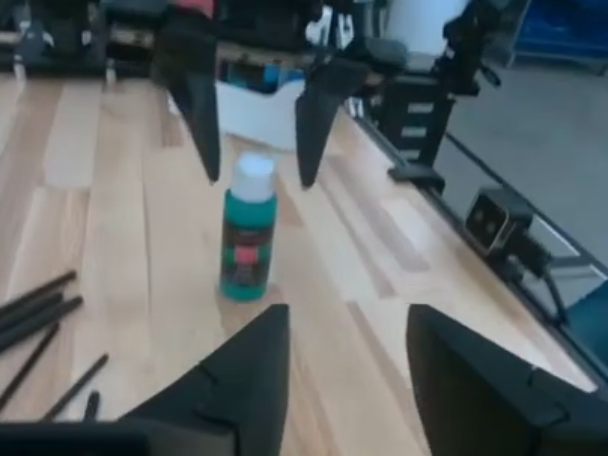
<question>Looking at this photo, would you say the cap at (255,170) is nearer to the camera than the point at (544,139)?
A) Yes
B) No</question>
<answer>A</answer>
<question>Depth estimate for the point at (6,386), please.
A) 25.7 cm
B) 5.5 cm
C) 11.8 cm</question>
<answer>A</answer>
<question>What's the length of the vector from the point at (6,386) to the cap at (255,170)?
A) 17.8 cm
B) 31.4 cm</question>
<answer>A</answer>
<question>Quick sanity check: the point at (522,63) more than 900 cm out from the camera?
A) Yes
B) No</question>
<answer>B</answer>
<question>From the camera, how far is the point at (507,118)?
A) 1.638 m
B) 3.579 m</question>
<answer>B</answer>
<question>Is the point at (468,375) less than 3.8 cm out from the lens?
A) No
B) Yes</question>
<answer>A</answer>
